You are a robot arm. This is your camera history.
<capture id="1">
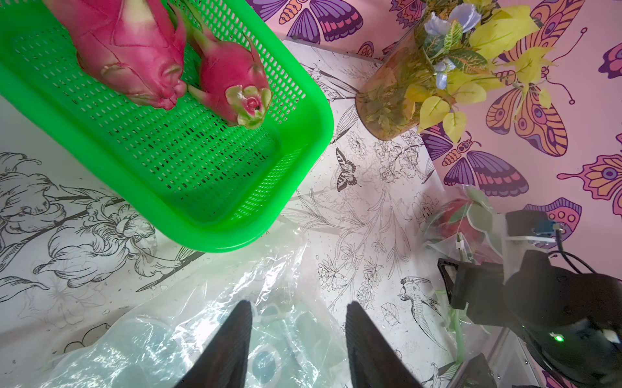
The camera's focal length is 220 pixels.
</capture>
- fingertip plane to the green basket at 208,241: 3.3 inches
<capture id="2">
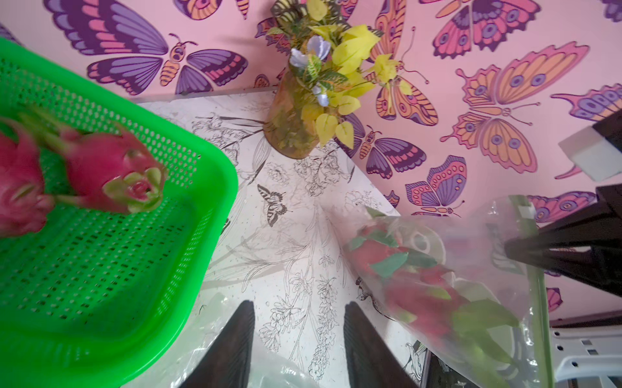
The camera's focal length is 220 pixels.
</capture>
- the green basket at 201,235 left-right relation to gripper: Left
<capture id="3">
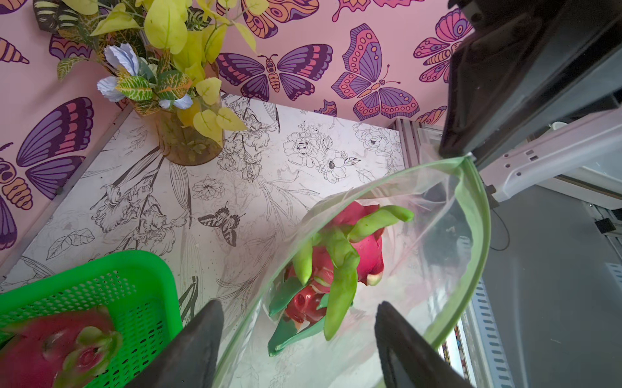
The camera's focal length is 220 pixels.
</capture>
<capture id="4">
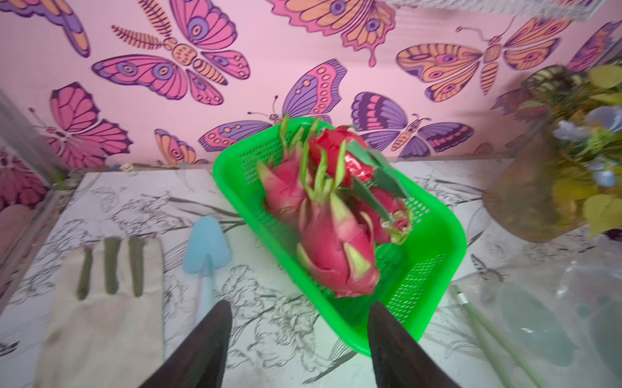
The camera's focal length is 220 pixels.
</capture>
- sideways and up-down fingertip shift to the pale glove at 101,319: 10.4 inches to the left, 7.3 inches down
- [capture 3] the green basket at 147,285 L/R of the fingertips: Left
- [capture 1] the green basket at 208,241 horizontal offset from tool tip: 3.1 inches to the left
